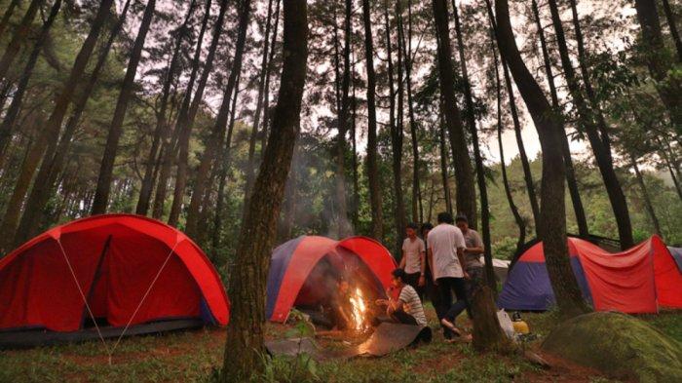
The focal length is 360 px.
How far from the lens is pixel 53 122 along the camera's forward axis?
9.73 metres

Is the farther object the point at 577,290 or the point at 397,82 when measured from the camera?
the point at 397,82

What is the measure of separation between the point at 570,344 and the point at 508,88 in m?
13.5

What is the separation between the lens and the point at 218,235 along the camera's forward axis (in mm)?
18969

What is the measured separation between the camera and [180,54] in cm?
1686

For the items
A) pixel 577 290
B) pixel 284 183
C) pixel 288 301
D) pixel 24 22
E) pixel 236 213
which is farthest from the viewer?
pixel 236 213

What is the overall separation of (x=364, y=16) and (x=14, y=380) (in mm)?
14290

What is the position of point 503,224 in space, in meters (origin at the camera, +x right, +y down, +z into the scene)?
(19.99, 4.08, 44.81)

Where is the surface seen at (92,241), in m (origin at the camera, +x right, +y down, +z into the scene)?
(-4.89, 0.98, 7.15)

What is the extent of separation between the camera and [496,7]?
8.02 meters

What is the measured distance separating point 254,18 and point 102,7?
24.4 feet

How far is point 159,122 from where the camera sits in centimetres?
1525

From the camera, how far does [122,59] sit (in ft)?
49.1

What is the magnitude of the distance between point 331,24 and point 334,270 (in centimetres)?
1188

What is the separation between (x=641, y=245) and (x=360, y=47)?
1317 cm

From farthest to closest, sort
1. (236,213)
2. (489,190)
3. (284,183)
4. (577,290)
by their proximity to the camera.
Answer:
(489,190) > (236,213) > (577,290) > (284,183)

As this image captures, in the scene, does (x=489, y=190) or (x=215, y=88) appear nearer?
(x=215, y=88)

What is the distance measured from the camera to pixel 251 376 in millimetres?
3256

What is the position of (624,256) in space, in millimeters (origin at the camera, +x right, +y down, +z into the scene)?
(6705, 1546, 8617)

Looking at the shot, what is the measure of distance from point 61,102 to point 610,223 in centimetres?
4346

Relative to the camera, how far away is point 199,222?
609 inches

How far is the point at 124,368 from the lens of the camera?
470cm
